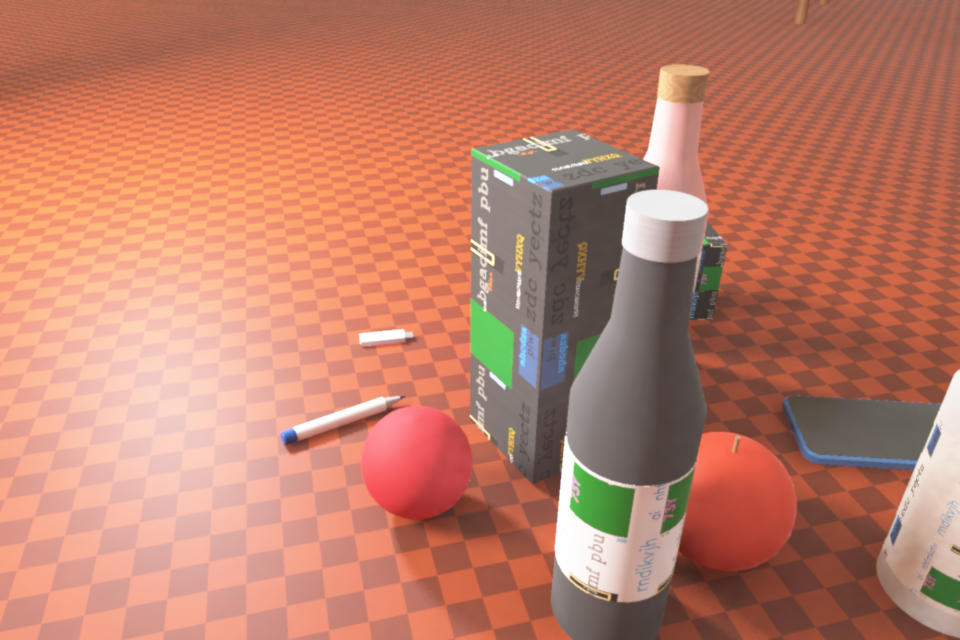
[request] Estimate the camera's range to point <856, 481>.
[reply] 489 mm
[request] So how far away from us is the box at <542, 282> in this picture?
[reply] 408 mm
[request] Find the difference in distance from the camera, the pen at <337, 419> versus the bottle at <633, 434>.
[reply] 216 mm
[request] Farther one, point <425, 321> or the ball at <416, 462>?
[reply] Point <425, 321>
